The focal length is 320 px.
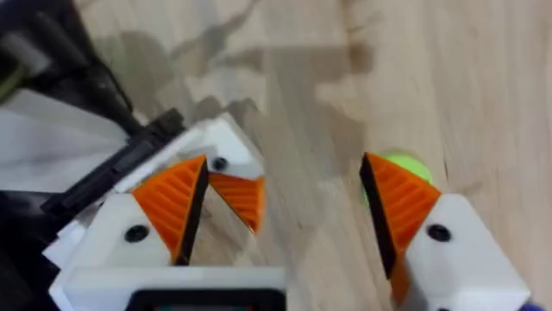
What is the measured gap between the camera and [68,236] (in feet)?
0.764

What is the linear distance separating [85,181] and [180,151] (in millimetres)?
65

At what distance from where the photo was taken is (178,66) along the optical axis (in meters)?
0.377

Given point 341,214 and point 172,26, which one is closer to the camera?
point 172,26

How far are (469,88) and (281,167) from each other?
0.256 m

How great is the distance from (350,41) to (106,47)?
0.941 ft

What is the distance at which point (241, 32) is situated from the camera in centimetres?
36.7

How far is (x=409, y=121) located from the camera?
1.324 feet

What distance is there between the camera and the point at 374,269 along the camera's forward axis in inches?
18.28

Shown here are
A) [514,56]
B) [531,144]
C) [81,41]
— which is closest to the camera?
[81,41]

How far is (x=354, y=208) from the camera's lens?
43.7 centimetres

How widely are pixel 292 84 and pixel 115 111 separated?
0.213 meters

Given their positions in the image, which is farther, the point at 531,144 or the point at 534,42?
the point at 531,144

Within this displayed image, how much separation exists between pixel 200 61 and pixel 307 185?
8.17 inches

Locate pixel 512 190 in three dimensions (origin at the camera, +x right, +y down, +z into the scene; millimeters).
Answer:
(322, 55, 435)

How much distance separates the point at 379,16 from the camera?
0.367 metres

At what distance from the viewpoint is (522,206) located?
442mm

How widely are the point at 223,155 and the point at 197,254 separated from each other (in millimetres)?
279

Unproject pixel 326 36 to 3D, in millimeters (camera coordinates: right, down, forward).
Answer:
(55, -134, 371)

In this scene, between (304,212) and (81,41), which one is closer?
(81,41)

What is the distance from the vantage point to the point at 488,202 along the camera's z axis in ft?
1.440

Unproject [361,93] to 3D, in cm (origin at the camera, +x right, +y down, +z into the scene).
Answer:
(10.2, -7.1, 39.2)

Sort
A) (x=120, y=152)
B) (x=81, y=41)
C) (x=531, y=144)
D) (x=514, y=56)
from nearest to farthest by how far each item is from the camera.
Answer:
(x=120, y=152) → (x=81, y=41) → (x=514, y=56) → (x=531, y=144)
